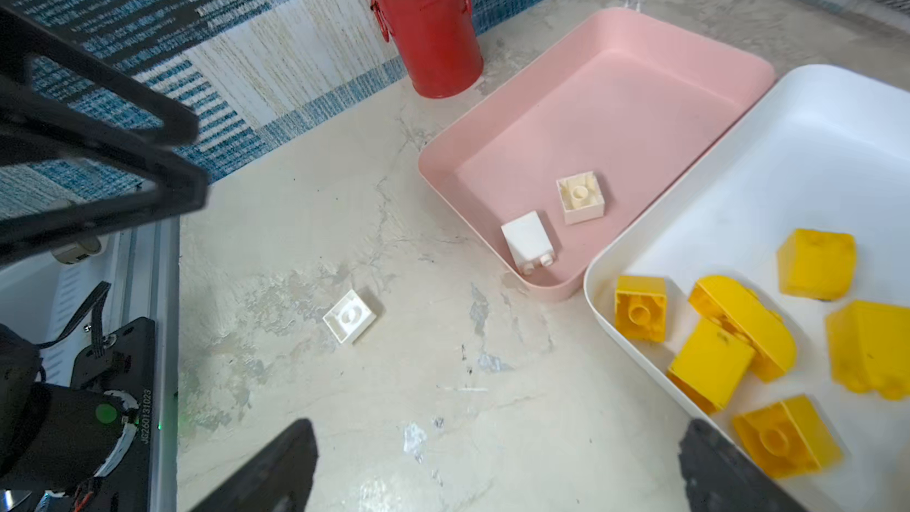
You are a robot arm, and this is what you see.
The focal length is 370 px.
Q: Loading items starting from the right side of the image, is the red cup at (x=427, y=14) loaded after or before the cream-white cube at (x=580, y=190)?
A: After
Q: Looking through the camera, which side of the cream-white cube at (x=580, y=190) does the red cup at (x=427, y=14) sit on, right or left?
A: Left
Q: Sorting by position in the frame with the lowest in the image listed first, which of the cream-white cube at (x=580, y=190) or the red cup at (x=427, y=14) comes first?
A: The cream-white cube
